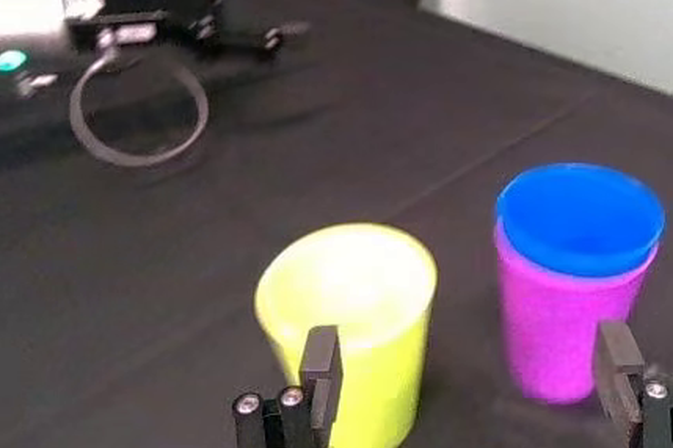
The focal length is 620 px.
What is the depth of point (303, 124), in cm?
49.8
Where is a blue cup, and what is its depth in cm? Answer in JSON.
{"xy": [584, 220], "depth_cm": 27.3}
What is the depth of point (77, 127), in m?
0.387
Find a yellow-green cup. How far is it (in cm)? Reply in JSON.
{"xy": [361, 281], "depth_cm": 25.4}
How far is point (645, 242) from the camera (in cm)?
23.9
